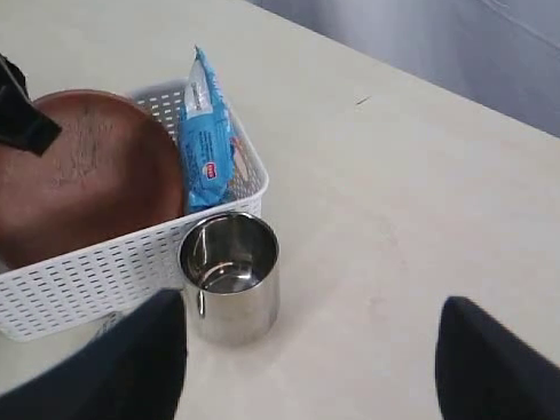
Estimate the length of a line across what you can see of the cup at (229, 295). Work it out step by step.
Actual span ≈ 9.6 cm
Edge pixels: (229, 213), (229, 343)
Span in the image = 343 - 213 = 130 px
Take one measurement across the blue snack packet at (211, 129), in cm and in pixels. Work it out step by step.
Actual span ≈ 4.4 cm
Edge pixels: (178, 129), (233, 129)
Span in the image = 233 - 178 = 55 px
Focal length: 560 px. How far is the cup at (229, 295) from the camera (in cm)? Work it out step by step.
Distance = focal length × actual span / span in the image = 560 × 9.6 / 130 = 41.4 cm
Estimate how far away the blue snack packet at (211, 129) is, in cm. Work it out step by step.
Distance = focal length × actual span / span in the image = 560 × 4.4 / 55 = 44.8 cm
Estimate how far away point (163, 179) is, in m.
0.45
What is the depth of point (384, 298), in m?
0.45
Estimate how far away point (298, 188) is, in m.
0.52
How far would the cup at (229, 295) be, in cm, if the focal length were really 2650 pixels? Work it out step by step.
Distance = focal length × actual span / span in the image = 2650 × 9.6 / 130 = 195.7 cm
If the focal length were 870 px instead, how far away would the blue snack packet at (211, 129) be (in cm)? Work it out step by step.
Distance = focal length × actual span / span in the image = 870 × 4.4 / 55 = 69.6 cm
